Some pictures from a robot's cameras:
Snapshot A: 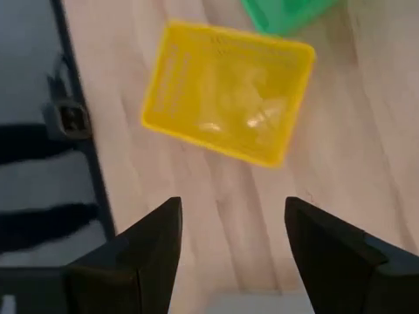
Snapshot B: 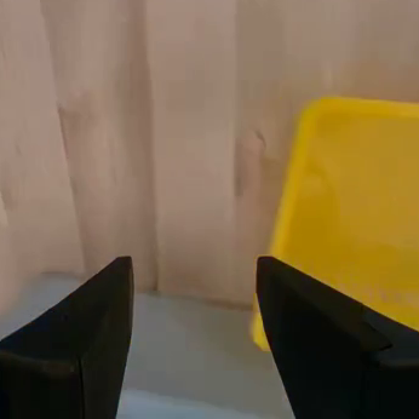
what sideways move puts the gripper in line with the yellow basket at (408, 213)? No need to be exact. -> 11 cm to the right.
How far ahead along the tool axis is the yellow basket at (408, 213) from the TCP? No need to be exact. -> About 9 cm.
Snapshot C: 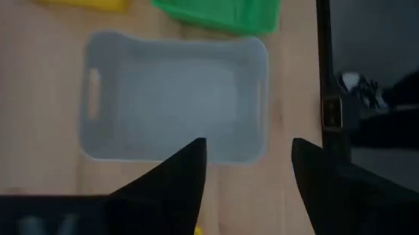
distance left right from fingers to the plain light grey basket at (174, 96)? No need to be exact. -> 9 cm to the left.
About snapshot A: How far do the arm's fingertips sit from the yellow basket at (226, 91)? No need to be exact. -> About 24 cm.
